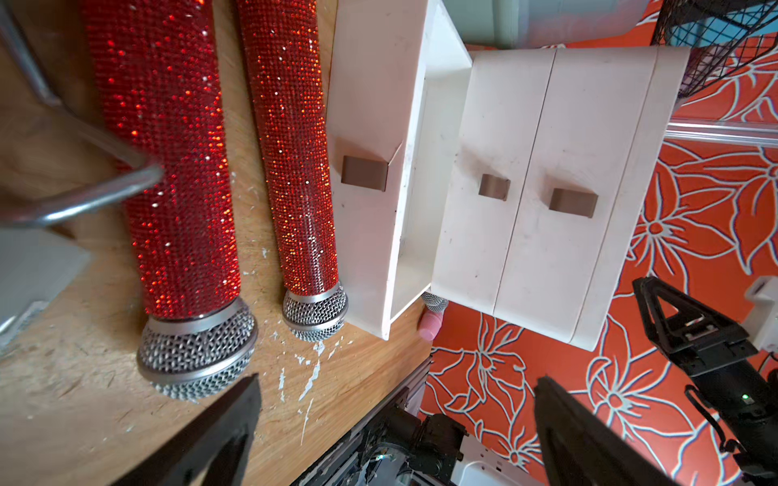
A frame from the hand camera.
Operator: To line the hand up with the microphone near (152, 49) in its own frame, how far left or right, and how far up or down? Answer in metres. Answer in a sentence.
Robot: It's 0.089 m left and 0.100 m up.
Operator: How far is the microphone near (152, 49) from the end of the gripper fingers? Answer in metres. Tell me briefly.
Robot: 0.145 m in a straight line.
